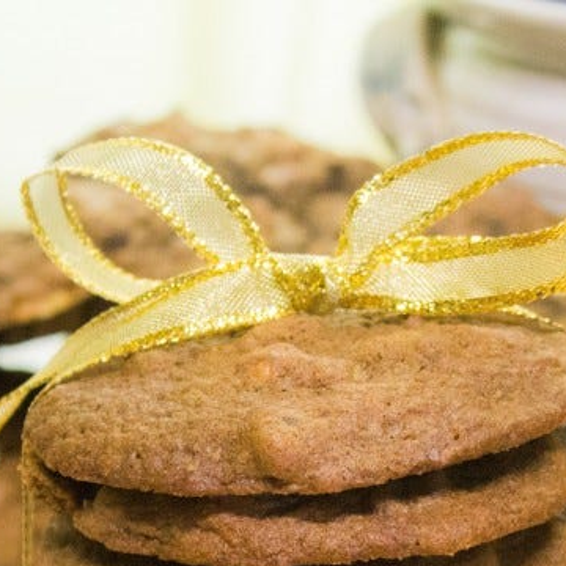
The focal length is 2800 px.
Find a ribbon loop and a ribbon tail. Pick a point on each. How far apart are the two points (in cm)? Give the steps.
Ribbon loop: at (147, 184), depth ~ 38.9 cm
Ribbon tail: at (79, 351), depth ~ 38.1 cm
Difference across the image ~ 2.5 cm
Depth difference = 38.9 - 38.1 = 0.8 cm
Total distance = sqrt(difference across the image**2 + depth difference**2) = sqrt(2.5**2 + 0.8**2) = 2.6 cm
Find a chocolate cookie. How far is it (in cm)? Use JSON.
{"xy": [312, 403], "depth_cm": 35.2}
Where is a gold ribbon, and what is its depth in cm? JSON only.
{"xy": [324, 285], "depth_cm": 38.4}
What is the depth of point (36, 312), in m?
0.487
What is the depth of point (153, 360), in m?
0.373
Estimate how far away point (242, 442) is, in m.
0.346
